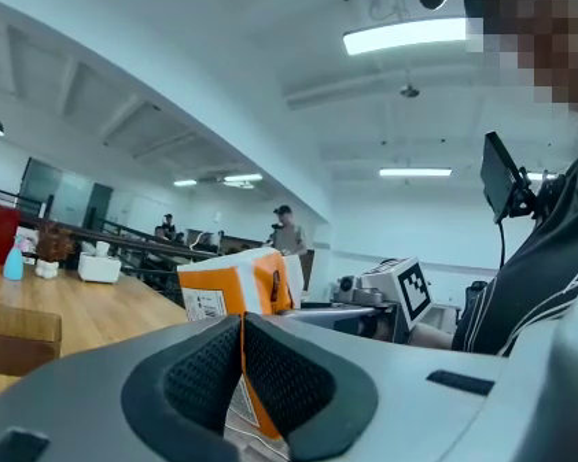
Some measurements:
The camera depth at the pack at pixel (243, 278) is fifteen centimetres.
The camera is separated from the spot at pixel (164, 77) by one hundred twenty-four centimetres.
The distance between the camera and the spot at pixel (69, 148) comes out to three hundred twenty-five centimetres.
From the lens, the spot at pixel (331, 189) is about five hundred eight centimetres away.
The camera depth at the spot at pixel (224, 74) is one hundred eighty-seven centimetres.
